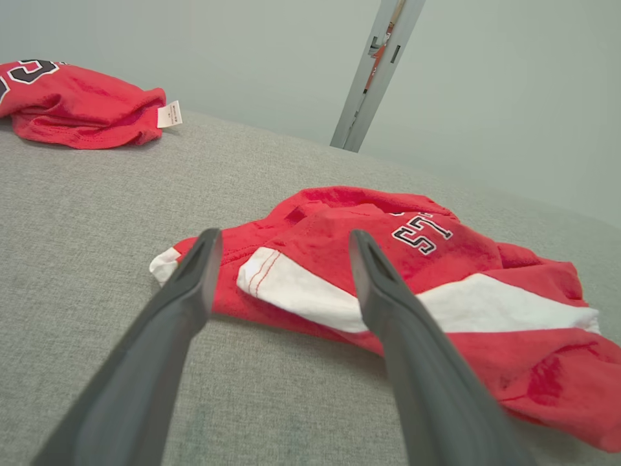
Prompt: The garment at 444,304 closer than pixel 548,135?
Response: yes

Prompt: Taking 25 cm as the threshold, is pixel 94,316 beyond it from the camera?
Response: no

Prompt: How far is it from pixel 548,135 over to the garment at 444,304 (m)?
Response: 0.870 m

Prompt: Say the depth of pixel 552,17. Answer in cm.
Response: 65.5 cm

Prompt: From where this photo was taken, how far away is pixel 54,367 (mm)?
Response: 142 mm

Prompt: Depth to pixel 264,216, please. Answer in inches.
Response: 10.6 in

